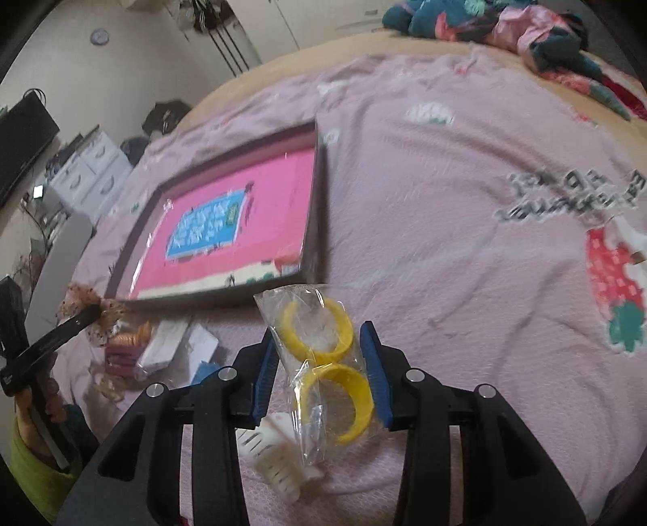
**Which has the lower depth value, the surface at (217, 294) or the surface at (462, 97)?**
The surface at (217, 294)

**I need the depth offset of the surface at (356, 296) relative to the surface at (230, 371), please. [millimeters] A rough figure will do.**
~96 millimetres

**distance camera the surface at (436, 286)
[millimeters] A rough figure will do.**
~152 millimetres

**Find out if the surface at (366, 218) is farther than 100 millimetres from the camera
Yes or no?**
Yes

